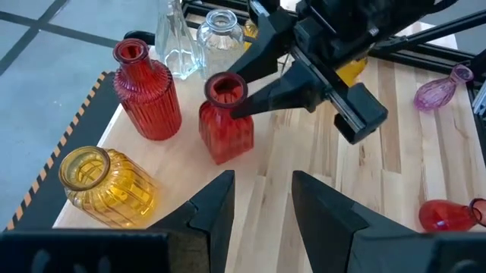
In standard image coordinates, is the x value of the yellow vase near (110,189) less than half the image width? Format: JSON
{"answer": "yes"}
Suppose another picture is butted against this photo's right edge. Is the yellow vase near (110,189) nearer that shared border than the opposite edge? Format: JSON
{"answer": "no"}
